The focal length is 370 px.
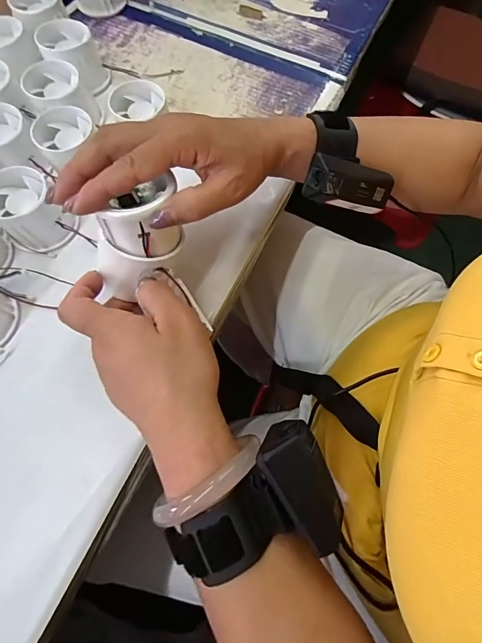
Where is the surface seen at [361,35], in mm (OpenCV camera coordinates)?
(152, -362, 403)

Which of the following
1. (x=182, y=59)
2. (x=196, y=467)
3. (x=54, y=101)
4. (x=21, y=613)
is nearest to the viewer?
(x=196, y=467)

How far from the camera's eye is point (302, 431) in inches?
8.61

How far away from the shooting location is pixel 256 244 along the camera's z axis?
334 millimetres

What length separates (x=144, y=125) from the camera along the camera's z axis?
0.232m

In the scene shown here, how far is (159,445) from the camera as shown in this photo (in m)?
0.235

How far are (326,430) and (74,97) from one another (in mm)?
379

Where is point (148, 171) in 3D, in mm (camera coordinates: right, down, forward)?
(-55, -92, 220)

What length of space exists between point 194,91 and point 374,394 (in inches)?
14.50

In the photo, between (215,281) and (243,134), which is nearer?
(243,134)

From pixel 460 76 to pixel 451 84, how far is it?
251 mm

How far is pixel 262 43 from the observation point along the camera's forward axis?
0.408 metres

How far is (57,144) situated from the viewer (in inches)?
12.91

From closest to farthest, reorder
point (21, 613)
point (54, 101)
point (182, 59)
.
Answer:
point (21, 613) → point (54, 101) → point (182, 59)

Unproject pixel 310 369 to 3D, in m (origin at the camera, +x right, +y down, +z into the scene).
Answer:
(0.089, 0.055, 0.458)

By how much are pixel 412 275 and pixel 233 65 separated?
1.091ft

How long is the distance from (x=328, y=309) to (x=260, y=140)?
22.7 cm

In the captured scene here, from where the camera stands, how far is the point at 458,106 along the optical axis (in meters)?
0.664

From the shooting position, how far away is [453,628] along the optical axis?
16.5 centimetres

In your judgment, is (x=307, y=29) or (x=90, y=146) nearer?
(x=90, y=146)

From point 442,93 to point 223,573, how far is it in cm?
86.7

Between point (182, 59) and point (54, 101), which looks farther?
point (182, 59)

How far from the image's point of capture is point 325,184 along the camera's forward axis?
0.775 feet
